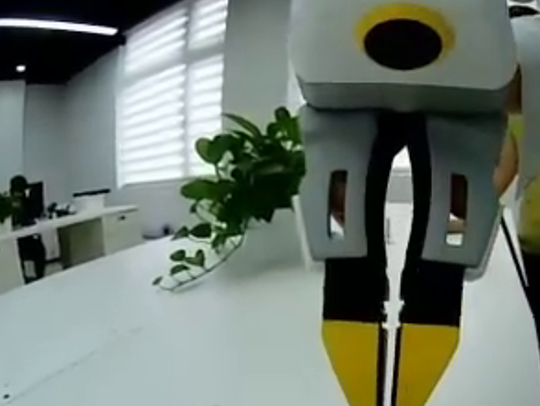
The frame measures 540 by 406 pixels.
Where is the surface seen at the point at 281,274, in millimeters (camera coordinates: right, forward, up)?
(24, 806, -148)

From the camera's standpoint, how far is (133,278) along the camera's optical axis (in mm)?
891

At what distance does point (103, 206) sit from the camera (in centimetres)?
361.2

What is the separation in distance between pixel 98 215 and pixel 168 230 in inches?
32.68

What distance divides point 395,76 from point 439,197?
46 mm

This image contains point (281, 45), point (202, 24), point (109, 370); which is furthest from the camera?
point (202, 24)

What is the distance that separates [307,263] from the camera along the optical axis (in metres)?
0.877

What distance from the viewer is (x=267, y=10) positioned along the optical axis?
2.843 metres

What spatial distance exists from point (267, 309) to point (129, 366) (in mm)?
247

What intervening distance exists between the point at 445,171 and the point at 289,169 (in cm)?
69.4

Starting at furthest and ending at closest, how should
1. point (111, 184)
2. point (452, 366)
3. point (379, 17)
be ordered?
point (111, 184) > point (452, 366) > point (379, 17)

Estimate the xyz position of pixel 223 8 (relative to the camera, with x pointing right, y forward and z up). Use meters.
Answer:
(-0.533, 3.203, 1.741)

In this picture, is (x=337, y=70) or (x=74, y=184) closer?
(x=337, y=70)

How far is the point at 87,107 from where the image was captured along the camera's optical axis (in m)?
4.444

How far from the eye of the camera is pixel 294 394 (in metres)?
0.360

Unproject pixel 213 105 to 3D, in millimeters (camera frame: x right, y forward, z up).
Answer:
(-514, 3279, 834)

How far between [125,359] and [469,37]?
521mm

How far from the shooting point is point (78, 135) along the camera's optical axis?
15.003 ft

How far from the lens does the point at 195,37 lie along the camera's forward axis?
3.408 m

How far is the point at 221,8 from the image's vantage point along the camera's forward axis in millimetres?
3219

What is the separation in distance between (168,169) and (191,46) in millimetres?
1164

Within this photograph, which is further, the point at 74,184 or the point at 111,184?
the point at 74,184

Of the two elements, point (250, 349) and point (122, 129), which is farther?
point (122, 129)
